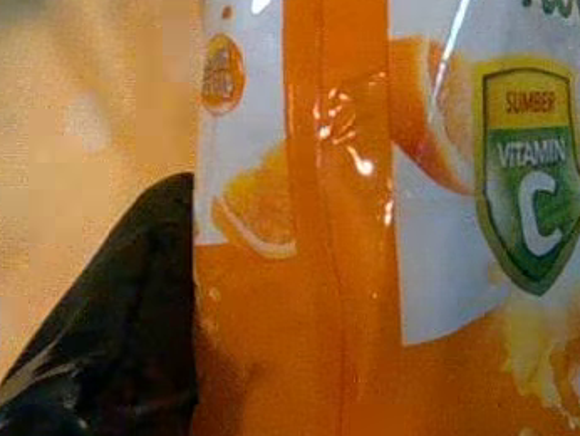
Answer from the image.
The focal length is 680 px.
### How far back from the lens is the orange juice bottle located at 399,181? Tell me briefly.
The camera is 2.5 inches from the orange juice bottle located at 399,181.

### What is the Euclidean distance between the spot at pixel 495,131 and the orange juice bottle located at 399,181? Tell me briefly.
Best guess: 0.4 inches.

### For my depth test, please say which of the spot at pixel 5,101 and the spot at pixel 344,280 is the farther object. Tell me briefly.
My answer is the spot at pixel 5,101.

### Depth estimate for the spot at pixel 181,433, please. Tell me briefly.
The camera is 2.9 inches from the spot at pixel 181,433.

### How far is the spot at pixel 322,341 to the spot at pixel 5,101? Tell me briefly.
Close to 3.5 inches.

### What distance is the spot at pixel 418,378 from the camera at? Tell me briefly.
Looks like 2.5 inches.

